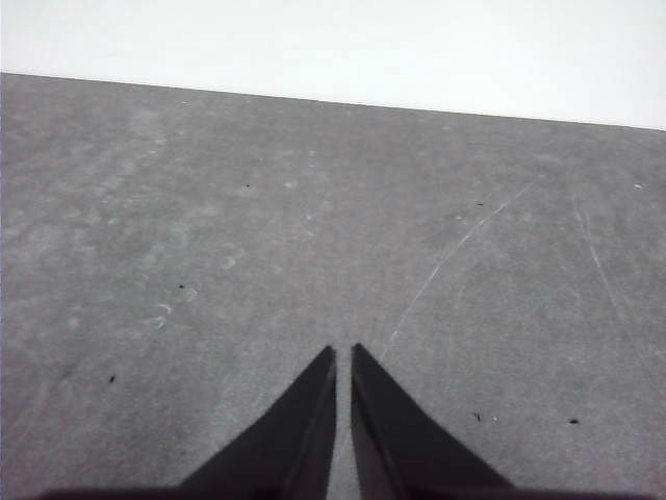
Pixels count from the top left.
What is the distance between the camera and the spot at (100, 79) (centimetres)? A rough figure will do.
The depth is 68 centimetres.

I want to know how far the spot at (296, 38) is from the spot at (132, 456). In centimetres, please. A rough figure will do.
Around 57 centimetres.

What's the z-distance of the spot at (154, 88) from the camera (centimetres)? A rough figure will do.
67 centimetres.

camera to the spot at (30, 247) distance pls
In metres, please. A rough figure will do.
About 0.34 metres from the camera.

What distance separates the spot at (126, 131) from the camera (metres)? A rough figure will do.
Depth: 0.53 metres.

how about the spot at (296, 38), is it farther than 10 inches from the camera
Yes

